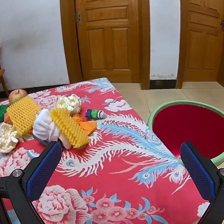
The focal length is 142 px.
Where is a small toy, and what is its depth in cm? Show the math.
Location: (95, 114)
Edge pixels: (85, 114), (105, 115)
Size in pixels = √((105 - 85)² + (115 - 114)²) = 20 px
True size ≈ 4.8 cm
Depth = focal length · true size / size in pixels = 142 · 4.8 / 20 = 34.1 cm
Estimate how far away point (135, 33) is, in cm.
159.3
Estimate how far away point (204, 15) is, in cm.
142.1
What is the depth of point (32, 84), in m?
1.661
